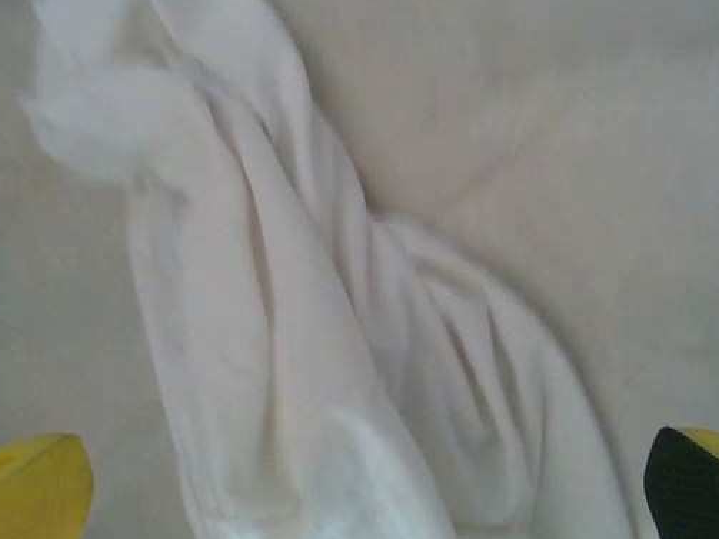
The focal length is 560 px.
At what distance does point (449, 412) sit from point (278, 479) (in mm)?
79

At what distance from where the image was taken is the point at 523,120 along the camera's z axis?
226mm

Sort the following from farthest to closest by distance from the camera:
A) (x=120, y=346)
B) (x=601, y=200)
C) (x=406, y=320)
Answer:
(x=120, y=346)
(x=406, y=320)
(x=601, y=200)

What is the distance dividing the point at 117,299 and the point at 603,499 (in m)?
0.34

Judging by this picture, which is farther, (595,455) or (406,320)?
(406,320)

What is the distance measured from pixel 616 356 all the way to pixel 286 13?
0.23m

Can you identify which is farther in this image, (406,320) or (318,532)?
(406,320)

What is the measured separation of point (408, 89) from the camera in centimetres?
25.6

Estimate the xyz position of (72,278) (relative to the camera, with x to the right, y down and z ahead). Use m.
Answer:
(-0.230, 0.007, 0.446)

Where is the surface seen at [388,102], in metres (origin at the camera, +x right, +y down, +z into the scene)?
(0.013, -0.079, 0.263)

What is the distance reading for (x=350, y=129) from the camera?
10.88 inches

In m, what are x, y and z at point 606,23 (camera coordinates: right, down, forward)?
(0.092, -0.092, 0.205)

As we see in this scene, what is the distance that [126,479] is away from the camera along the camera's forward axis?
16.36 inches

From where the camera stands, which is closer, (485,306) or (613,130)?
(613,130)

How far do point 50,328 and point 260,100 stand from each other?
301 millimetres

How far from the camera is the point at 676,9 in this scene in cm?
19.1

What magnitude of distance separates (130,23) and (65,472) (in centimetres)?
37.0

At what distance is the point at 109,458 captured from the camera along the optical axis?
42.8cm

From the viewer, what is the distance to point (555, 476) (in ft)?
0.75

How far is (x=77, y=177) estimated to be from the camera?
17.10 inches

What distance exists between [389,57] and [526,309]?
5.19 inches

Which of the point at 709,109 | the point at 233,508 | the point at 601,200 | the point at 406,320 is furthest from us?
the point at 406,320

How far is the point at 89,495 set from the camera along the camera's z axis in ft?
0.32
